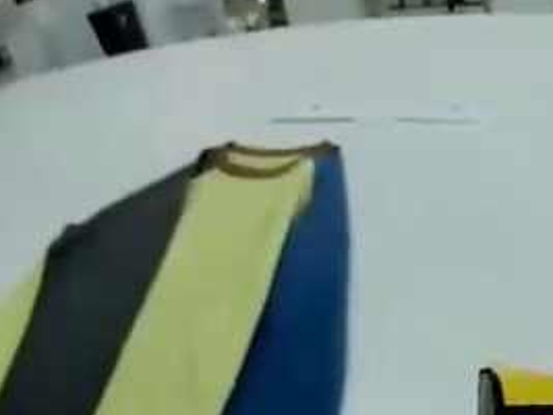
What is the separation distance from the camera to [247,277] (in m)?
0.334

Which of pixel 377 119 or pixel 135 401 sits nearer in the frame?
pixel 135 401

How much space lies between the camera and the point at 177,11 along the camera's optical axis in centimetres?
292.2

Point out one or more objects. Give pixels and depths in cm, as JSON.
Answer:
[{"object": "garment", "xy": [170, 349], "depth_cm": 29.4}]

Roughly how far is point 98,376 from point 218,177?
276mm

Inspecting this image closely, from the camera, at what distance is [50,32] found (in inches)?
120.75

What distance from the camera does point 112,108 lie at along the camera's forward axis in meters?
0.857

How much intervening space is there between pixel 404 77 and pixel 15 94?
1.441m

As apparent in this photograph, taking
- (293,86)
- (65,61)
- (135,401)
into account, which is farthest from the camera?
(65,61)

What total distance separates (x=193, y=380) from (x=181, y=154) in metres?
0.378

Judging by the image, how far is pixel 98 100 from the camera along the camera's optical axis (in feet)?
3.115

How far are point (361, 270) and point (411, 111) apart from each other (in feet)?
0.966

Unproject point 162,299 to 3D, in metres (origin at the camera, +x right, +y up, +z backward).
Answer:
(-0.091, -0.076, -0.343)

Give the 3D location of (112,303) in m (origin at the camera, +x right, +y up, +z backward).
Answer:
(-0.137, -0.083, -0.349)

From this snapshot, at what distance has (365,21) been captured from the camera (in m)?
1.015

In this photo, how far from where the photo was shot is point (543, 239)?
1.008 feet

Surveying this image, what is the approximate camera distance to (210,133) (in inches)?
24.49

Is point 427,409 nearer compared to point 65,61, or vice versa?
point 427,409
